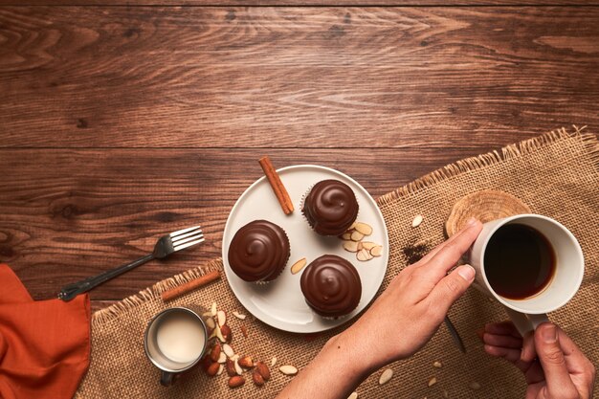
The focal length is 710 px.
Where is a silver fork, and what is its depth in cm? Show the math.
Location: (158, 253)
Opposite edges: (58, 297), (200, 230)
Size in the image = √((200 - 58)² + (297 - 230)²) = 157 px
Physical size ≈ 18.1 cm
Depth = focal length × physical size / size in the image = 710 × 18.1 / 157 = 81.9 cm
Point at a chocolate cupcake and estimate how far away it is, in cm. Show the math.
Location: (258, 252)
Opposite edges: (240, 277), (277, 226)
Size in the image = √((277 - 240)² + (277 - 226)²) = 63 px
Physical size ≈ 6.8 cm
Depth = focal length × physical size / size in the image = 710 × 6.8 / 63 = 76.6 cm
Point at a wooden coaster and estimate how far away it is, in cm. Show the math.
Location: (483, 209)
Opposite edges: (447, 218), (521, 200)
Size in the image = √((521 - 447)² + (218 - 200)²) = 76 px
Physical size ≈ 8.5 cm
Depth = focal length × physical size / size in the image = 710 × 8.5 / 76 = 79.4 cm
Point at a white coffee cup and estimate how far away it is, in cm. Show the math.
Location: (554, 287)
Opposite edges: (510, 216), (552, 310)
Size in the image = √((552 - 510)² + (310 - 216)²) = 103 px
Physical size ≈ 9.5 cm
Depth = focal length × physical size / size in the image = 710 × 9.5 / 103 = 65.5 cm
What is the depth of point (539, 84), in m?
0.83
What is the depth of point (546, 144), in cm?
81.3
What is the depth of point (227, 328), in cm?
80.0
